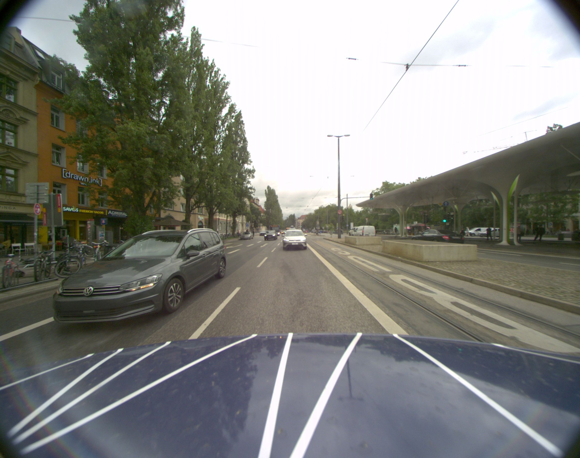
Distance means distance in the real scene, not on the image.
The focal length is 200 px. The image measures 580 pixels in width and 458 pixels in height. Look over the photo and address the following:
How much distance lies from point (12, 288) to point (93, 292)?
5.30 m

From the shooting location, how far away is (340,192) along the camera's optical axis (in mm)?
27806

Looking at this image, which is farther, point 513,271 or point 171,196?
point 171,196

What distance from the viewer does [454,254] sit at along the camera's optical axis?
25.6 feet

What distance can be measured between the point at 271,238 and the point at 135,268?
2677 cm

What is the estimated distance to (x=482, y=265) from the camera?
7393mm

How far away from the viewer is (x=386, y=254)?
11042mm

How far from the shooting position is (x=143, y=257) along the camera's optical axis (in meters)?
5.36

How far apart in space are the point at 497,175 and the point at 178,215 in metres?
42.2

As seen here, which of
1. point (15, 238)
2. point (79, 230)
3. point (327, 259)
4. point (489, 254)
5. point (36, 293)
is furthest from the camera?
point (79, 230)

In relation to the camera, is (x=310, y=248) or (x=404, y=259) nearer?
(x=404, y=259)

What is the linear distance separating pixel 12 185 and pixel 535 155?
37.8m

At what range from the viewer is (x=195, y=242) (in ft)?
17.2

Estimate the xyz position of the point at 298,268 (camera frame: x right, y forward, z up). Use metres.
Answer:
(0.29, 8.43, -1.55)

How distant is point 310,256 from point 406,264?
4.96 meters

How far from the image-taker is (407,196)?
102 feet

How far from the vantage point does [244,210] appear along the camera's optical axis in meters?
43.9

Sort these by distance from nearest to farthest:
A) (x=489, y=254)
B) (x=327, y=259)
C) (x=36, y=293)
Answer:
(x=36, y=293)
(x=327, y=259)
(x=489, y=254)

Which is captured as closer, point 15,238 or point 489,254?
point 489,254

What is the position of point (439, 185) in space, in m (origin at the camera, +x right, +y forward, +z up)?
(20.20, 27.75, 6.27)

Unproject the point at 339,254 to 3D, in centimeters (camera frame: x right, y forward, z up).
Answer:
(294, 1232, -140)

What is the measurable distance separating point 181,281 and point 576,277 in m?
10.2

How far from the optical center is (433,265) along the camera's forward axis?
778 cm
